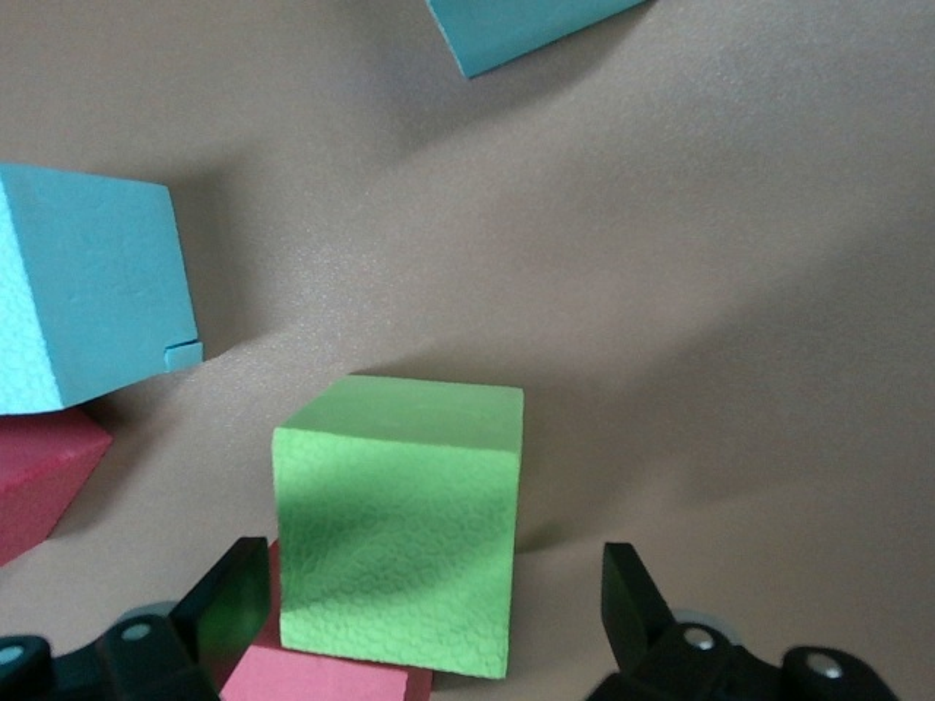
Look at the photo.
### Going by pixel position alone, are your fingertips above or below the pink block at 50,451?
Below

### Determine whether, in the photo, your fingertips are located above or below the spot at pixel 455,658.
Above

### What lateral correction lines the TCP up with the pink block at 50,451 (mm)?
Left 129 mm

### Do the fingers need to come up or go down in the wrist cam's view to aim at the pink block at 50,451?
Up

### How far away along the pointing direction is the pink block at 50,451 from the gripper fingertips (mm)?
Roughly 23 mm

